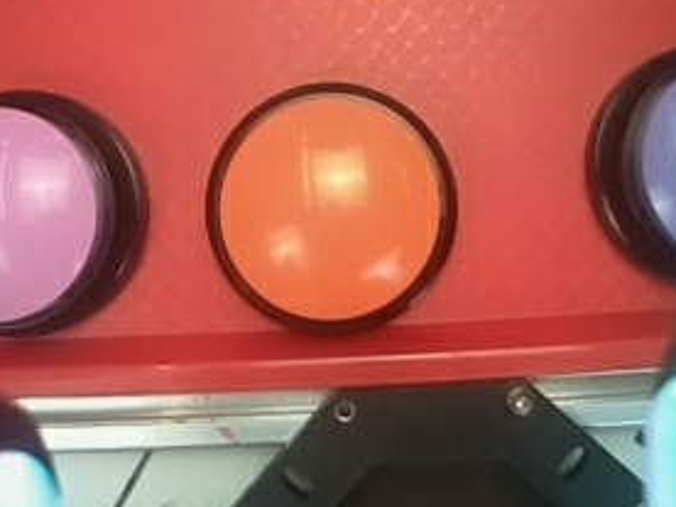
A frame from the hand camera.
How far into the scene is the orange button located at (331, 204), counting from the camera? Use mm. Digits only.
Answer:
255
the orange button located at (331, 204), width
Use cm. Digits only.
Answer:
8.0
